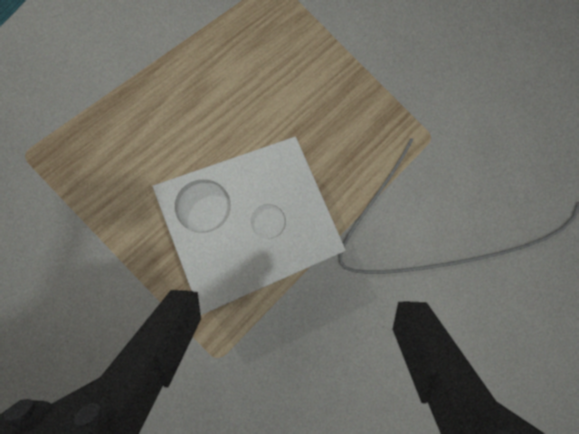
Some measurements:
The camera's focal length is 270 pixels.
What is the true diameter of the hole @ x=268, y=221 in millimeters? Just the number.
31
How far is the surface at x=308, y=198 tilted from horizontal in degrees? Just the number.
0
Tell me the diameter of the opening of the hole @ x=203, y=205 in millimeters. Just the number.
46
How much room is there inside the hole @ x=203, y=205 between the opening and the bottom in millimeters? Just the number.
11
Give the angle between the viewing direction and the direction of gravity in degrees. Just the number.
12
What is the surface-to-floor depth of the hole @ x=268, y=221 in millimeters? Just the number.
3
